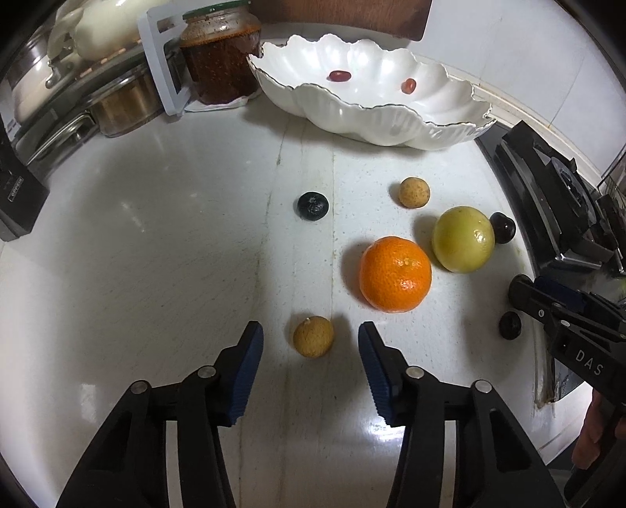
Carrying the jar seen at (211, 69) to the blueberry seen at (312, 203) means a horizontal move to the right in the frame.
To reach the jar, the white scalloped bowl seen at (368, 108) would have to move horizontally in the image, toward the left.
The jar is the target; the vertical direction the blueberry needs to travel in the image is up.
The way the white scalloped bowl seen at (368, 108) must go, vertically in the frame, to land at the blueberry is down.
